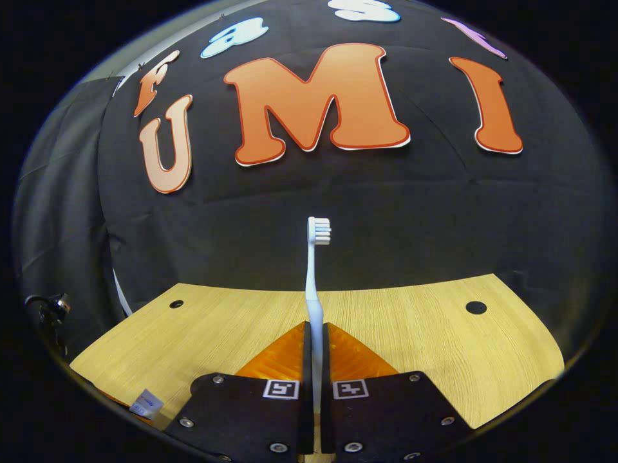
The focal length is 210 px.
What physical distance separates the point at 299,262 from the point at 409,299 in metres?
0.29

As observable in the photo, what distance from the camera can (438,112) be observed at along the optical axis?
28.8cm

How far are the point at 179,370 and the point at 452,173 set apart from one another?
29.00 inches

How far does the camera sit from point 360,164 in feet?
1.26

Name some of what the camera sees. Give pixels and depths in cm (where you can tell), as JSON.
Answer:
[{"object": "worktop", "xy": [414, 334], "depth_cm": 31.3}, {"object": "toothbrush", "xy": [311, 281]}, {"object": "toothpaste", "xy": [146, 404]}, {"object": "booth wall", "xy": [414, 212], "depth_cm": 39.2}]

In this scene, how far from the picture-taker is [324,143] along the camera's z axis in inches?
15.10

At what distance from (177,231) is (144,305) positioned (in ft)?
1.13

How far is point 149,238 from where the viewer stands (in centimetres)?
59.1

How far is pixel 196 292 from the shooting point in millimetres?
603

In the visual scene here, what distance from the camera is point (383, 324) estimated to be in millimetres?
367

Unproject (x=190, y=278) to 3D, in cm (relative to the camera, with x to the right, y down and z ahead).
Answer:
(-44.4, 19.7, 66.1)

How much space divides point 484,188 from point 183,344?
80.0cm

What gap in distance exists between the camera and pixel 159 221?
23.09 inches

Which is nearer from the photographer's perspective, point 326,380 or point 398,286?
point 326,380

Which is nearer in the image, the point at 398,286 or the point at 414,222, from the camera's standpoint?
the point at 414,222

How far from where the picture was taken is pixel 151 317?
45.3 centimetres

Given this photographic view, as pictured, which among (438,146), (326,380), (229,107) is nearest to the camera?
(326,380)

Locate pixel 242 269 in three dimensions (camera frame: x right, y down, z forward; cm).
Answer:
(-19.8, 12.6, 57.8)
